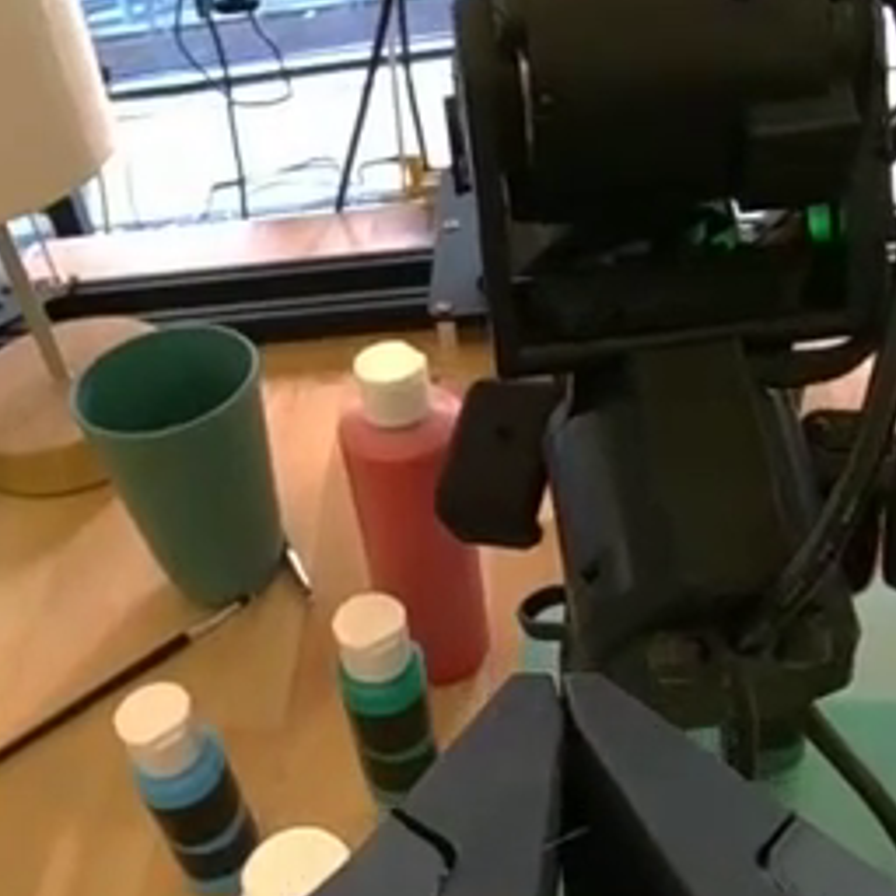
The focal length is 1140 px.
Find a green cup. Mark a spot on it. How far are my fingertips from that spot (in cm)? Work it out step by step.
Where the fingertips would meet: pixel (549, 724), depth: about 11.0 cm
Green cup: pixel (183, 442), depth: about 48.7 cm
Ahead = object depth - fingertip depth = 48.7 - 11.0 = 37.7 cm
Right of the fingertips: about -12.2 cm
Down from the fingertips: about -5.5 cm
Total distance = sqrt(ahead^2 + right^2 + down^2) = sqrt(37.7^2 + (-12.2)^2 + (-5.5)^2) = 40.0 cm
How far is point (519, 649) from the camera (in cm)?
52.9
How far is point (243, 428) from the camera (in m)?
0.50
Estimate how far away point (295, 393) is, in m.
0.70
